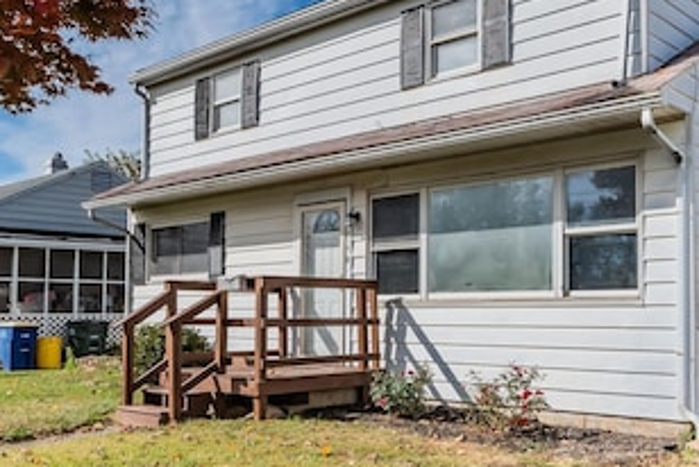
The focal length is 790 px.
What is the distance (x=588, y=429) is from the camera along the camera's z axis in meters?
7.53

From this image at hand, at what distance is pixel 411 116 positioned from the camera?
988 cm

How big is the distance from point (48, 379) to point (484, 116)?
10.0 meters

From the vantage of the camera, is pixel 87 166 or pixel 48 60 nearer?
pixel 48 60

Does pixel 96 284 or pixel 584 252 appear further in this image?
pixel 96 284

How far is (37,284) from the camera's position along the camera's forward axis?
68.7ft

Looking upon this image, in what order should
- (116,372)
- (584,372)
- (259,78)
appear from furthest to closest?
(116,372)
(259,78)
(584,372)

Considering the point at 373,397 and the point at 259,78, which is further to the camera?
the point at 259,78

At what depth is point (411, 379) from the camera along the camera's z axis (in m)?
9.27

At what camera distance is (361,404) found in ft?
31.8

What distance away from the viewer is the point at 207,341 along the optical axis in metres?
12.9

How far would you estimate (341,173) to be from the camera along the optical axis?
10.4m

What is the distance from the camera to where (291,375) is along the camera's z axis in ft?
31.1

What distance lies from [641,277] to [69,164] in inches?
943

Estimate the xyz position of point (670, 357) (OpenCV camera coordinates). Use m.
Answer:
(2.96, 1.15, 6.96)

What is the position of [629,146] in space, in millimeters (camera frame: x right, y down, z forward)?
(2736, -853, 7379)

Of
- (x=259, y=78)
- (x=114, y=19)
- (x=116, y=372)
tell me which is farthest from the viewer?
(x=116, y=372)

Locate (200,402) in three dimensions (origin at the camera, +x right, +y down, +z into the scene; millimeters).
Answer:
(-1618, 1905, 9473)

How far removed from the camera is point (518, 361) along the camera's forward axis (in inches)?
325

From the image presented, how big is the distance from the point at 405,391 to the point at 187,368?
3003 mm

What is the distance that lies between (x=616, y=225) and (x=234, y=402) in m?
4.85

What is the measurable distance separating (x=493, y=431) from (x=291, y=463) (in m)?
2.20

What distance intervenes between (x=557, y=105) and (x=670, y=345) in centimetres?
257
